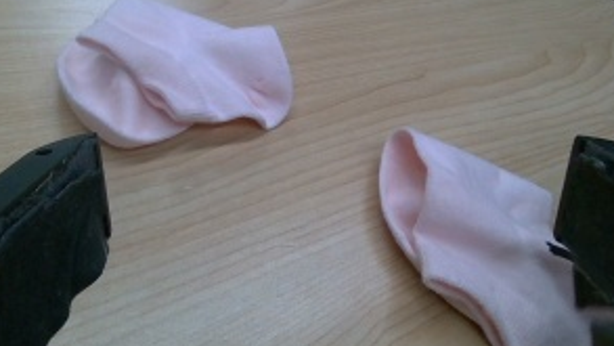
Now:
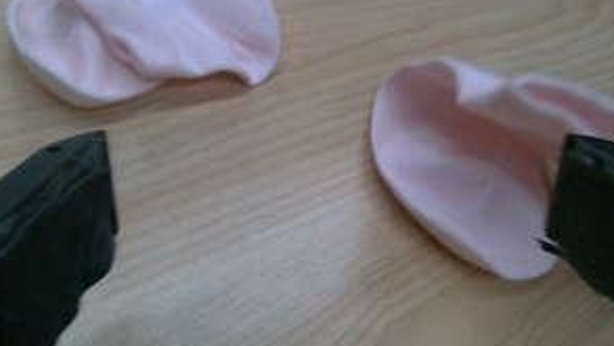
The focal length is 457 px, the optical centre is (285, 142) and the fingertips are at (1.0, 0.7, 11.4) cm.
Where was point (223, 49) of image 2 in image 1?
[242, 97]
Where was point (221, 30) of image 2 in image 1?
[240, 80]
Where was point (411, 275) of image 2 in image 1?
[409, 301]
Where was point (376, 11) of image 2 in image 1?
[377, 62]
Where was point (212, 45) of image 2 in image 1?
[233, 94]
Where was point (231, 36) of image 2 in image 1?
[249, 86]
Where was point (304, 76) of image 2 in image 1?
[314, 121]
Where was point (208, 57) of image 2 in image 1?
[230, 105]
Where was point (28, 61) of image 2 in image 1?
[74, 106]
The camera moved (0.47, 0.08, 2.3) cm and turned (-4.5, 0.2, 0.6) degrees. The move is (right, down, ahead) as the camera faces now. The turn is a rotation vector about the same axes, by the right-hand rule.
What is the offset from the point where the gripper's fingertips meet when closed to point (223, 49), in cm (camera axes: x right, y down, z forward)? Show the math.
Match in image 1: (242, 97)
Lens distortion: small, but there's too little parallax to triangulate reliably
Depth ~ 18.4 cm
Right of the camera = (x - centre x) * depth / focal length = (223 - 285) * 18.4 / 457 = -2.5 cm
Down from the camera = (y - centre y) * depth / focal length = (49 - 142) * 18.4 / 457 = -3.7 cm
From the fingertips = (right, down, depth) - fingertips = (-2.5, -3.7, 18.4) - (1.0, 0.7, 11.4) = (-3.5, -4.4, 7.0) cm
If I closed now, would that point be between the fingertips? no
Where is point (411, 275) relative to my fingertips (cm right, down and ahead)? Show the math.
Match in image 1: (409, 301)
Lens distortion: small
Corrected for the turn = (409, 301) rotated by (4.5, -0.2, -0.6) degrees = (406, 260)
Shift in y = 260 - 275 = -15 px
Pixels from centre = 260 - 142 = 118 px
Depth = (focal length * move down - pixels from centre * move ahead) / shift = (457 * 0.08 - 118 * 2.3) / (-15) = (36.56 - 271.4) / (-15) = -234.84 / (-15) = 15.7 cm
Right of the camera = (x - centre x) * depth / focal length = (411 - 285) * 15.7 / 457 = 4.3 cm
Down from the camera = (y - centre y) * depth / focal length = (275 - 142) * 15.7 / 457 = 4.6 cm
From the fingertips = (right, down, depth) - fingertips = (4.3, 4.6, 15.7) - (1.0, 0.7, 11.4) = (3.3, 3.9, 4.3) cm
If I closed now, would that point be between the fingertips? no
